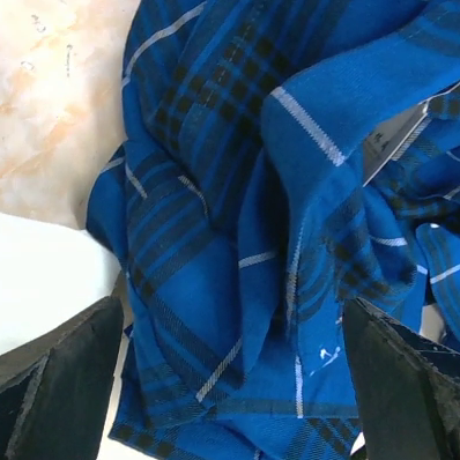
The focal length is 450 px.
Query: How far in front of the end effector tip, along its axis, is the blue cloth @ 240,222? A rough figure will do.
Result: 4 centimetres
